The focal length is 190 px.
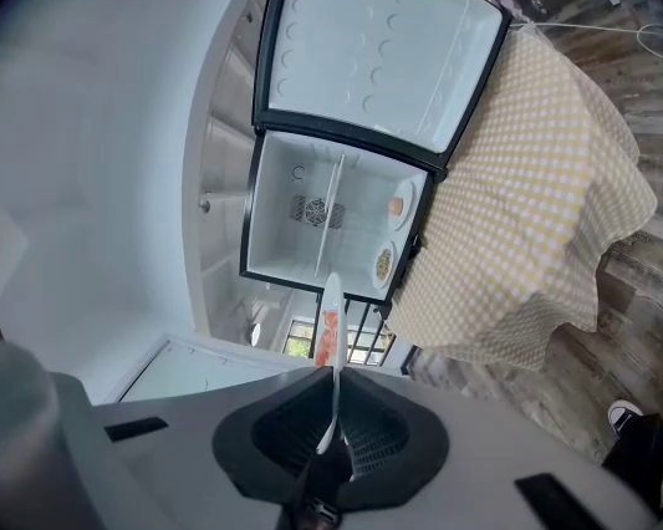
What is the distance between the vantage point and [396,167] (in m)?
0.462

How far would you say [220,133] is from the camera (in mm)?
2955

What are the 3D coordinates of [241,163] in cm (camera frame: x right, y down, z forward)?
(-207.9, -238.3, 393.2)

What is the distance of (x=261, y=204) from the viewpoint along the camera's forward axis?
1.642 ft

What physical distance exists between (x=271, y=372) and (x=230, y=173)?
4.069 metres

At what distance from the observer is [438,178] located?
430 mm

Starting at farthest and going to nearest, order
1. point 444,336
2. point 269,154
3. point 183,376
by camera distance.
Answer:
point 183,376 → point 269,154 → point 444,336

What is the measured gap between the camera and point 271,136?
0.416m

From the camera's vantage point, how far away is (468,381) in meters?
0.891

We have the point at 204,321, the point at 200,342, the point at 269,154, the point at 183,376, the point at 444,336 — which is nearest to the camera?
the point at 444,336

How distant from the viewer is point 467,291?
11.77 inches

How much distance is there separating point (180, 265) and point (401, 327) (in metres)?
1.742

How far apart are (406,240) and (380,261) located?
120 millimetres

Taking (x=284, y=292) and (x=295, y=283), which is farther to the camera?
(x=284, y=292)

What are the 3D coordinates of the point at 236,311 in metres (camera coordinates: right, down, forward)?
(-2.160, 1.038, 3.956)

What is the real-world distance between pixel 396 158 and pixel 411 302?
384mm

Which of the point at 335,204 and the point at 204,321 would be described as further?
the point at 204,321

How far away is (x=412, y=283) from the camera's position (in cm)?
51.9

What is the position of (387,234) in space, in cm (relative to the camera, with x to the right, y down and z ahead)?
(18.1, -10.1, 59.6)

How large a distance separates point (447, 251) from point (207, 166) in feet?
13.350

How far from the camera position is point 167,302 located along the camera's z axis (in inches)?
60.44

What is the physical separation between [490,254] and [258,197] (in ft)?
1.733

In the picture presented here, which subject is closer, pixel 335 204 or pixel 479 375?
pixel 335 204
